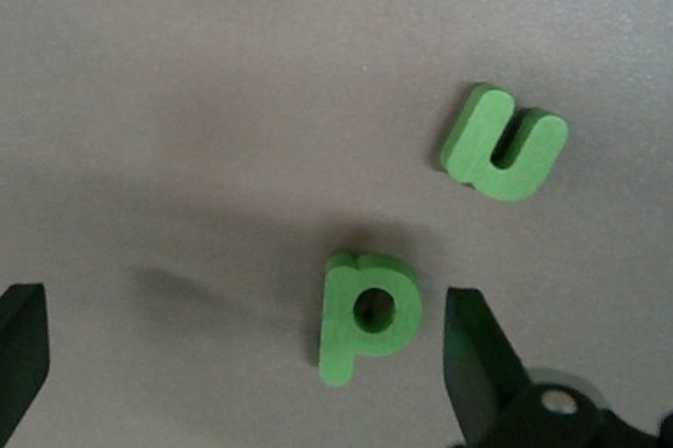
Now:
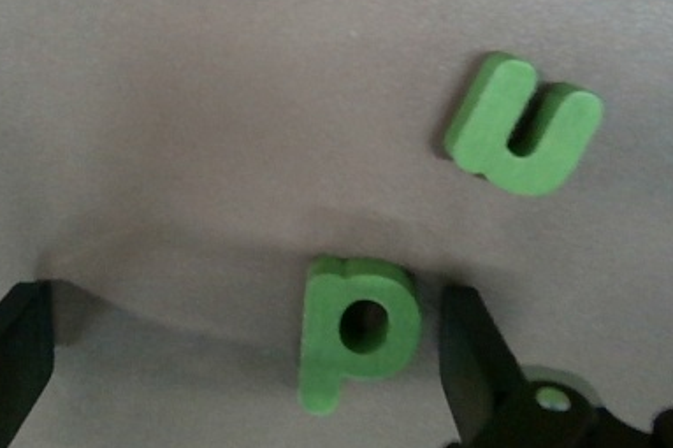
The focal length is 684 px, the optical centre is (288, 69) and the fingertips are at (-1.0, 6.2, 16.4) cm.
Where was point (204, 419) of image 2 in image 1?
[236, 387]
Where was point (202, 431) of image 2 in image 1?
[235, 397]
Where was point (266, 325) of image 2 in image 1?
[290, 310]
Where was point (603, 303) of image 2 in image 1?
[573, 291]
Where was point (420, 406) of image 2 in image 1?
[423, 380]
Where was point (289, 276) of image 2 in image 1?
[309, 267]
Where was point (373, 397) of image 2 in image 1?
[381, 371]
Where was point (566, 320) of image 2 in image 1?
[542, 306]
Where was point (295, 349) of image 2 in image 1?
[315, 329]
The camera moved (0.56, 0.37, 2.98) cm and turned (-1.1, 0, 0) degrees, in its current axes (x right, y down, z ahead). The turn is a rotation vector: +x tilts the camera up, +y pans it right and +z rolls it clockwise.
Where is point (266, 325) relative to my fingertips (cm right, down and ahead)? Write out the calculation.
In image 1: (290, 310)
Lens distortion: small
Without the rotation = (290, 310) rotated by (1.1, 0, 0) degrees = (290, 295)
Parallax in y = 295 - 325 = -30 px
Pixels from centre = 295 - 69 = 226 px
Depth = (focal length × move down - pixels from centre × move ahead) / parallax = (684 × 0.37 - 226 × 2.98) / (-30) = (253.08 - 673.48) / (-30) = -420.4 / (-30) = 14.0 cm
Right of the camera = (x - centre x) × depth / focal length = (266 - 288) × 14.0 / 684 = -0.5 cm
Down from the camera = (y - centre y) × depth / focal length = (325 - 69) × 14.0 / 684 = 5.2 cm
From the fingertips = (right, down, depth) - fingertips = (-0.5, 5.2, 14.0) - (-1.0, 6.2, 16.4) = (0.5, -1.0, -2.4) cm
Is that point where the fingertips would close? maybe
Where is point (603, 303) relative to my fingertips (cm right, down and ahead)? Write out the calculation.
In image 1: (573, 291)
Lens distortion: small
Without the rotation = (573, 291) rotated by (1.1, 0, 0) degrees = (571, 277)
Parallax in x = 571 - 603 = -32 px
Pixels from centre = 571 - 288 = 283 px
Depth = (focal length × move right - pixels from centre × move ahead) / parallax = (684 × 0.56 - 283 × 2.98) / (-32) = (383.04 - 843.34) / (-32) = -460.3 / (-32) = 14.4 cm
Right of the camera = (x - centre x) × depth / focal length = (603 - 288) × 14.4 / 684 = 6.6 cm
Down from the camera = (y - centre y) × depth / focal length = (303 - 69) × 14.4 / 684 = 4.9 cm
From the fingertips = (right, down, depth) - fingertips = (6.6, 4.9, 14.4) - (-1.0, 6.2, 16.4) = (7.6, -1.3, -2.0) cm
Is that point where the fingertips would close? no
